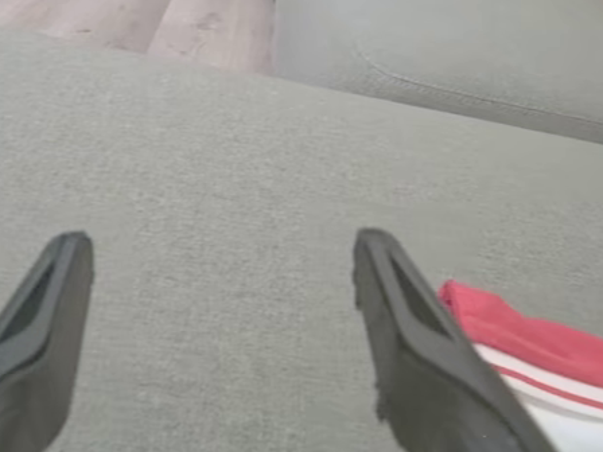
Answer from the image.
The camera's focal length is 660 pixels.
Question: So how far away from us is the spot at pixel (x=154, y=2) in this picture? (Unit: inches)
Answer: 64.7 in

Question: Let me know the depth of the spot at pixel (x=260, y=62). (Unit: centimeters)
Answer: 148.4 cm

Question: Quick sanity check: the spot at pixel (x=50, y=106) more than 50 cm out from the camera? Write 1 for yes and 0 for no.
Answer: 0

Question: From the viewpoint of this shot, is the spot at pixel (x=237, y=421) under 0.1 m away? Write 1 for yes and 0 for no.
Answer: 0

